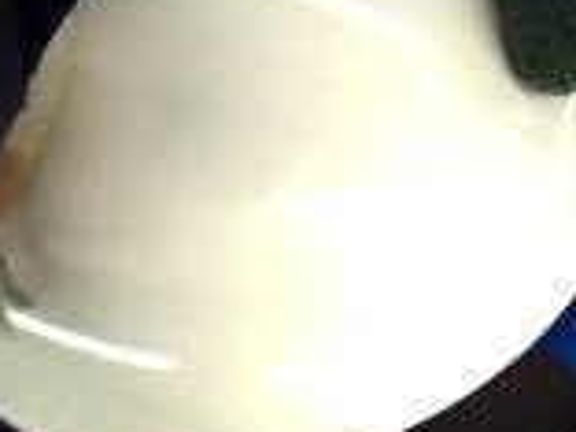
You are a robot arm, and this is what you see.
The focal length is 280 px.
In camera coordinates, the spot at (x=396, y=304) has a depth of 5.4 in.
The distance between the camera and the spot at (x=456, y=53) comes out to 5.0 in.
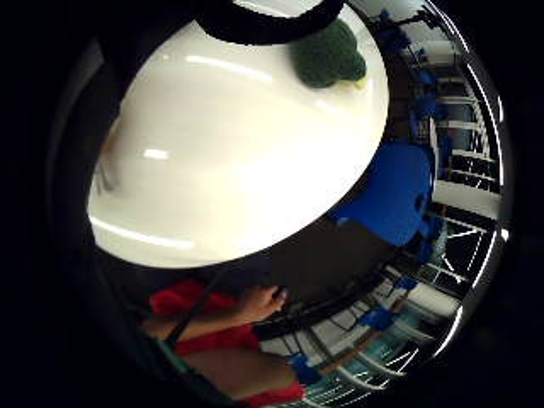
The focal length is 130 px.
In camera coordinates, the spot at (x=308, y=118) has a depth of 6.4 in.
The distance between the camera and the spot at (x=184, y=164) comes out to 4.6 in.
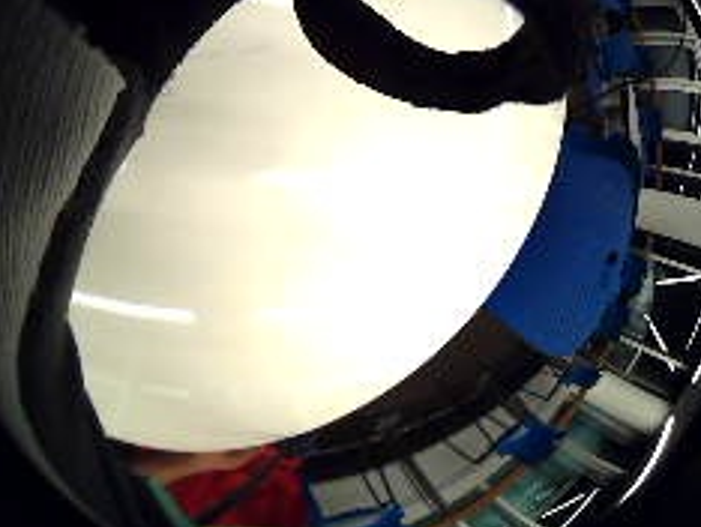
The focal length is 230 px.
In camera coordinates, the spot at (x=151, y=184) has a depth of 2.5 in.
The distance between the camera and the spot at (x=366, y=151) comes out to 3.7 in.
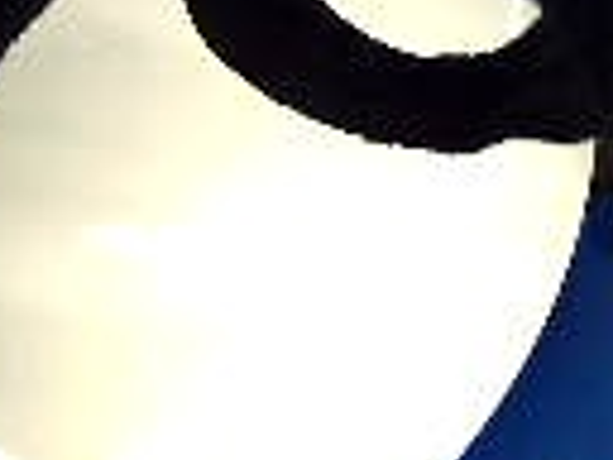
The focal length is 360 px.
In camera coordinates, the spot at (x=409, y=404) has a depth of 6.8 in.
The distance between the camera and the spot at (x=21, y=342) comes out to 3.2 in.
